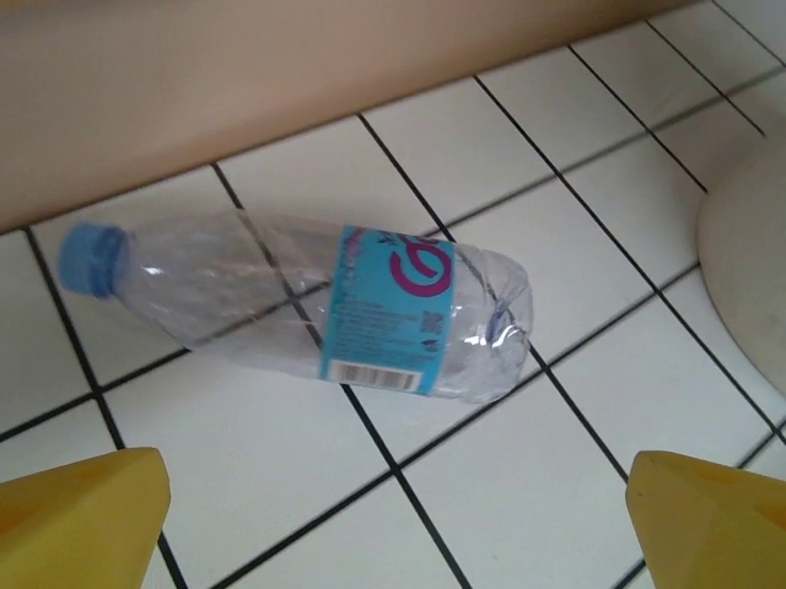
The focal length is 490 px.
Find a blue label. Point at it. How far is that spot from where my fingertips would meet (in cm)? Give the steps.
Where the fingertips would meet: pixel (397, 474), depth: about 9.4 cm
Blue label: pixel (388, 322), depth: about 18.9 cm
Forward = object depth - fingertip depth = 18.9 - 9.4 = 9.5 cm
Right of the fingertips: about -0.2 cm
Down from the fingertips: about -2.5 cm
Distance = sqrt(forward^2 + right^2 + down^2) = sqrt(9.5^2 + (-0.2)^2 + (-2.5)^2) = 9.8 cm
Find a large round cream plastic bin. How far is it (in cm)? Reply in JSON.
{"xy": [743, 214], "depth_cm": 28.5}
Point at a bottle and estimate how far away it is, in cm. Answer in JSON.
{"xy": [350, 293], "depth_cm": 18.9}
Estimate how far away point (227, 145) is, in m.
0.28
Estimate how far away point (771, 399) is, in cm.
28.4
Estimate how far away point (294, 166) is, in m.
0.29
